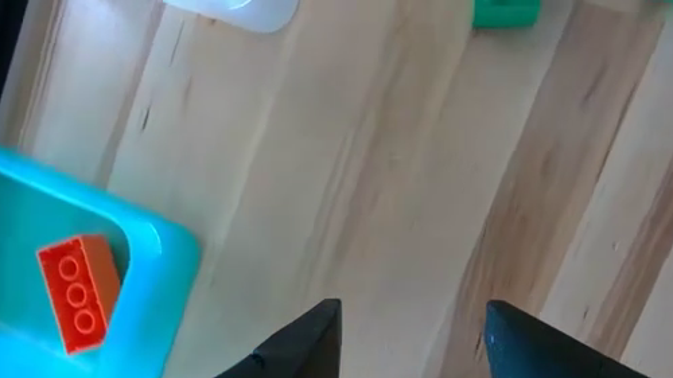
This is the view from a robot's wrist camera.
Q1. A vertical line starts at the photo's centre and slides sideways. To reach a side edge without ever crossing the red block at (77, 264), which way should it slide, left or right?
A) left
B) right
A1. B

Q2. Gust hitting the teal bin at (20, 207) on its centre-facing side: would it move right or left in the photo?
A) right
B) left
A2. B

Q3. Is it false that the teal bin at (20, 207) sits left of the photo's centre?
A) yes
B) no
A3. B

